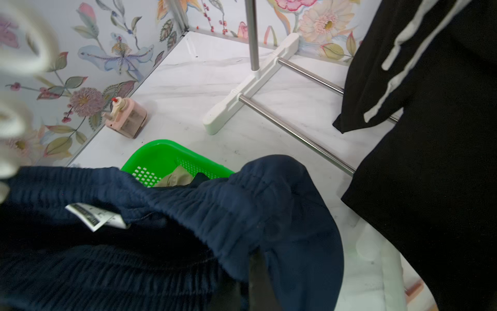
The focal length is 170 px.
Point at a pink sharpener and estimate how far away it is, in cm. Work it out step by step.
Location: (127, 116)
Endpoints: (116, 130), (134, 101)
Size in the image = sqrt((134 - 116)^2 + (130 - 101)^2) = 34 px
Actual size ≈ 8.3 cm
Distance from the camera = focal length * actual size / size in the image = 170 * 8.3 / 34 = 41.5 cm
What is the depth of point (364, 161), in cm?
32.2
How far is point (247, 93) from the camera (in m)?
0.462
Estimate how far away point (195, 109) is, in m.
0.500
